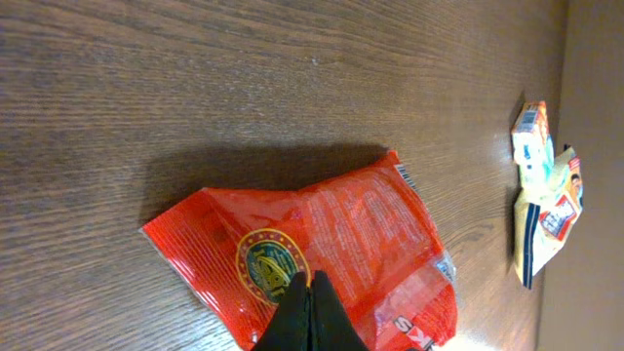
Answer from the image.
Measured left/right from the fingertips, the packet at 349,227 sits 1.6 cm right.
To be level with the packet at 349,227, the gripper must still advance 3.7 cm.
